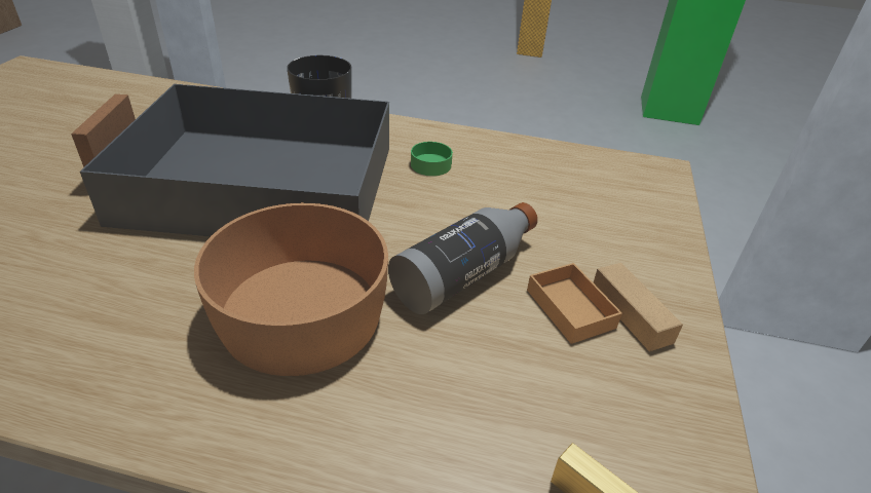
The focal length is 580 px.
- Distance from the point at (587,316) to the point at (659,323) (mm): 64 mm
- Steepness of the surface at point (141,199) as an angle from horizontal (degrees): 90°
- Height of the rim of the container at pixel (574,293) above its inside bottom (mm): 18 mm
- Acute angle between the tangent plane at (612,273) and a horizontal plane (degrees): 1°
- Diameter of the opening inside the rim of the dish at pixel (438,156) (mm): 49 mm
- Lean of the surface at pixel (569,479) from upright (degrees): 0°
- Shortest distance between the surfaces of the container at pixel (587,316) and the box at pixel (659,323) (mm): 9 mm
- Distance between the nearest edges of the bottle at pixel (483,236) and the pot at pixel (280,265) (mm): 7 mm
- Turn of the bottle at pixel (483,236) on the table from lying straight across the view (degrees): 44°
